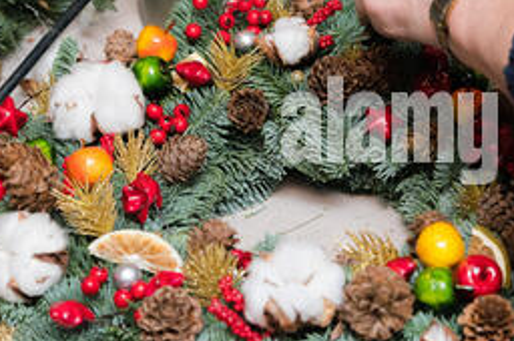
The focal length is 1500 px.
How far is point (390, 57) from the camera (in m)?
1.02
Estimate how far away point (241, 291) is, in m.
0.91
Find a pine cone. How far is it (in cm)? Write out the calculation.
Pixel: (352, 73)
Opposite edges: (308, 77), (390, 69)
Apparent size = √((390 − 308)² + (77 − 69)²) = 82 px
Physical size ≈ 5.6 cm
Depth = focal length × physical size ÷ apparent size = 1500 × 5.6 ÷ 82 = 102.4 cm
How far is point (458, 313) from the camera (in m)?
0.91
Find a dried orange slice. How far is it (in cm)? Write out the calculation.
Pixel: (137, 251)
Opposite edges: (93, 241), (181, 259)
Apparent size = √((181 − 93)² + (259 − 241)²) = 90 px
Physical size ≈ 5.6 cm
Depth = focal length × physical size ÷ apparent size = 1500 × 5.6 ÷ 90 = 93.3 cm
